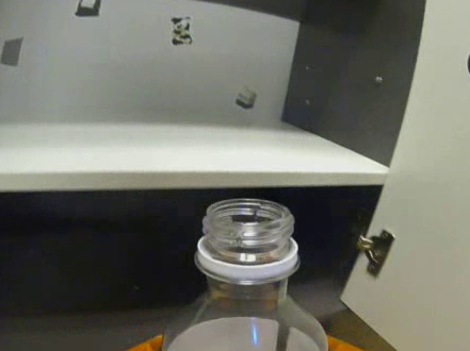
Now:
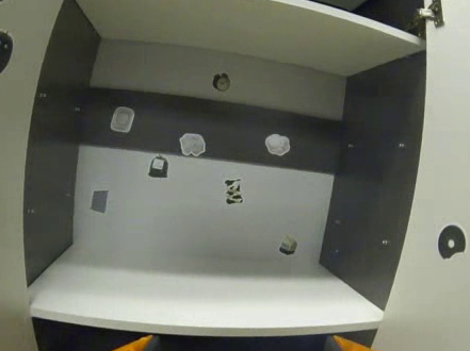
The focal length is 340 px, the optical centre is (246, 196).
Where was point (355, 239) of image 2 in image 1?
[331, 88]
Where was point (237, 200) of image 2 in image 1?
[185, 41]
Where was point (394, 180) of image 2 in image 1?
[388, 17]
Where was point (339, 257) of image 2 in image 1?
[311, 110]
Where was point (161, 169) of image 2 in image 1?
[92, 7]
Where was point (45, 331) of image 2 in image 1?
out of view
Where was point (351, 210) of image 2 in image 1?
[323, 57]
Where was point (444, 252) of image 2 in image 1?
out of view
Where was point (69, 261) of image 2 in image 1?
out of view
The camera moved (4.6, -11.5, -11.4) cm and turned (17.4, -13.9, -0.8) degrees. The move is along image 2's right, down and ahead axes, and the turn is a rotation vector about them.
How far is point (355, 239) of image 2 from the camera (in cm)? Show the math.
Same point in image 1: (331, 88)
Lens distortion: too large to triangulate
Depth ≈ 54.6 cm
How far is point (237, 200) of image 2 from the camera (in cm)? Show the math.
Same point in image 1: (185, 41)
Lens distortion: too large to triangulate
Depth ≈ 64.1 cm
